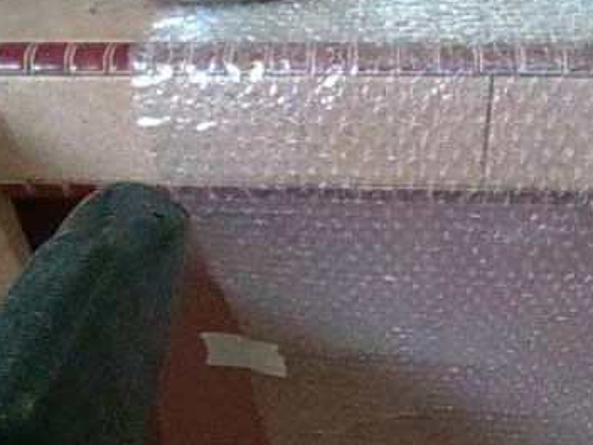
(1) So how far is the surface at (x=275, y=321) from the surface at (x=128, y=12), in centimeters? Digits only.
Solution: 22.1
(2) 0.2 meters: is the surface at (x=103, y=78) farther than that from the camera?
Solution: Yes
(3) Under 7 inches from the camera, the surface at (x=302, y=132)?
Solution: No
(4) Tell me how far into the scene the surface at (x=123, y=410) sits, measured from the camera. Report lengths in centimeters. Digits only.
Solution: 8.0
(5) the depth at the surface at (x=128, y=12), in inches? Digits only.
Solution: 14.7
